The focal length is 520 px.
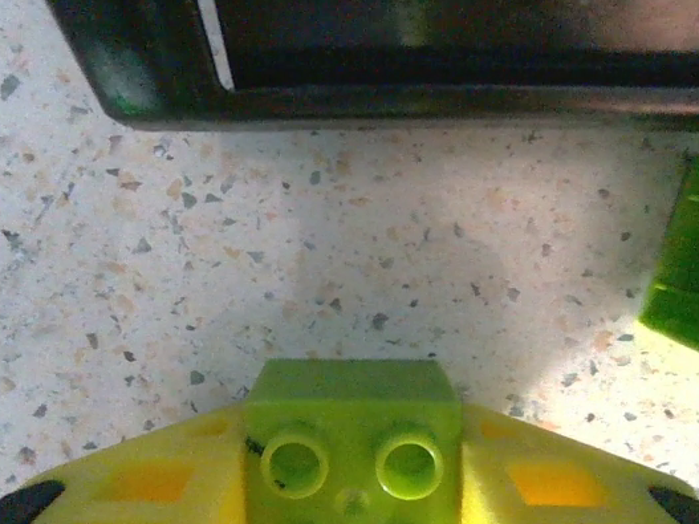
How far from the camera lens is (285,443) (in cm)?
7.5

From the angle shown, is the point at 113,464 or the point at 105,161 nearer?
the point at 113,464

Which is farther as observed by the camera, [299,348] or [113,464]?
[299,348]

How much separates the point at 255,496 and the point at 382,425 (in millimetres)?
22

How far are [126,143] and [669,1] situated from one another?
0.267 feet

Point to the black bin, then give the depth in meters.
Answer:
(121, 69), 0.053 meters

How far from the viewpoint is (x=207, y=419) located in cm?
8.2

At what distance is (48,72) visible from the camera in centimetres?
8.8

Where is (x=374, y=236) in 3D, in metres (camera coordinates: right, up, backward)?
(0.004, 0.004, -0.091)

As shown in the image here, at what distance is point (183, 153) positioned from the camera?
0.090 meters

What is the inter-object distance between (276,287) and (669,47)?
0.219 ft

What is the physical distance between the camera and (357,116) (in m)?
0.058

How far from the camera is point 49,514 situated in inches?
2.28

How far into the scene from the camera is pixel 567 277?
91mm

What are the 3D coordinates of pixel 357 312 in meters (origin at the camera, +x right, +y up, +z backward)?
(0.001, -0.009, -0.093)

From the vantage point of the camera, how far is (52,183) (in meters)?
0.090

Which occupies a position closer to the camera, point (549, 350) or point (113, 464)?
point (113, 464)

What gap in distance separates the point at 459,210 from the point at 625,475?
0.151 feet

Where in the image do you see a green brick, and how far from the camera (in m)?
(353, 434), 0.077 m
